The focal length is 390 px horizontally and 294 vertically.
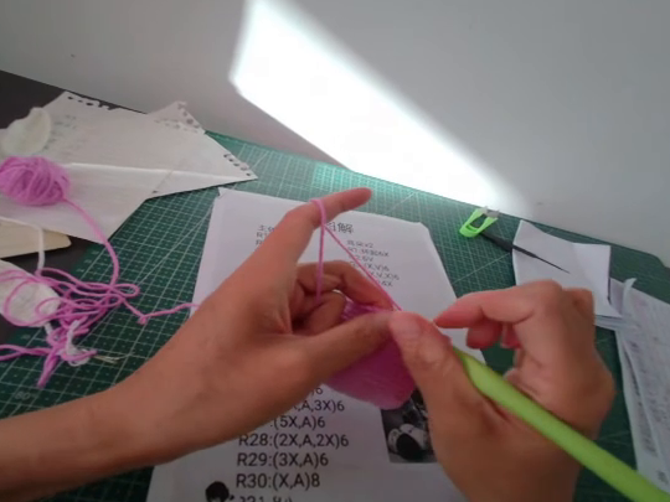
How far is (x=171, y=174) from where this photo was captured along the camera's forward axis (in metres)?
0.32

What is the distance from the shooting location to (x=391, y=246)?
0.36 meters

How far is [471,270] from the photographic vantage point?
379 millimetres

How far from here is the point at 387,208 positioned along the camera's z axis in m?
0.41

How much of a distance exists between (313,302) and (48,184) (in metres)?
0.21

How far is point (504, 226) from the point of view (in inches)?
18.20

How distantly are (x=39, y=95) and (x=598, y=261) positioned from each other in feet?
1.91

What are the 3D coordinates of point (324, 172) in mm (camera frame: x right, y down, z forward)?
(-13, -110, 416)

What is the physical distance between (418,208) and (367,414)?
0.920ft

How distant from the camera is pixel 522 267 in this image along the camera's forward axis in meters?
0.40

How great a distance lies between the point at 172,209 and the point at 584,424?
0.29 m

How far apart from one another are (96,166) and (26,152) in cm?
5.1

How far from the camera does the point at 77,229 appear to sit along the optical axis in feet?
0.81

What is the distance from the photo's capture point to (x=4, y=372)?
0.18 meters

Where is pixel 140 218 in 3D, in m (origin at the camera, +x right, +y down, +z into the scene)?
(-0.145, -0.032, 0.279)

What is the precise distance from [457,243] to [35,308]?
0.36 m

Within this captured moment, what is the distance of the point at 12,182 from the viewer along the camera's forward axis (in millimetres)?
227

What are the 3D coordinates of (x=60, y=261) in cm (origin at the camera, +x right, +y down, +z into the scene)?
(-17.3, 0.9, 23.1)
